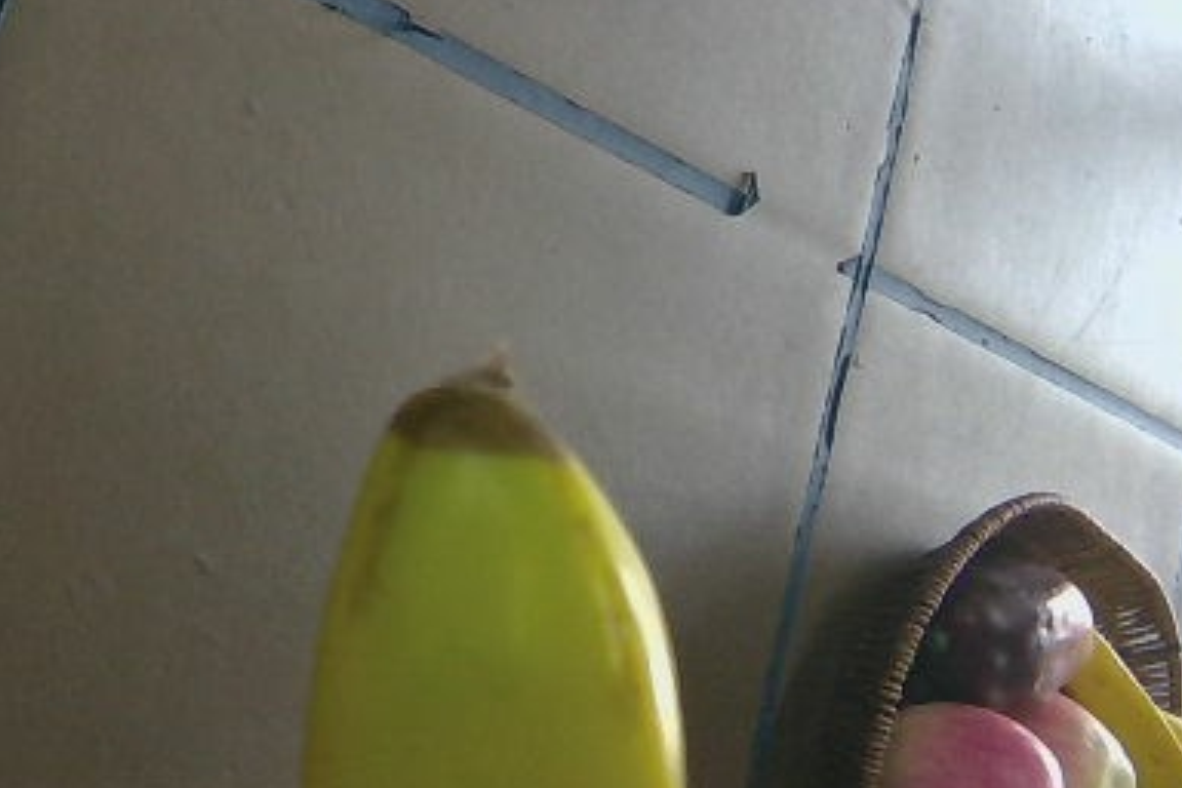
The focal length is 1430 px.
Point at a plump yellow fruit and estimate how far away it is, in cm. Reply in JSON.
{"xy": [497, 755], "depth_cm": 13.9}
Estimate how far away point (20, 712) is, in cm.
36.2
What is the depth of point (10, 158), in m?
0.35
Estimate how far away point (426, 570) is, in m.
0.14
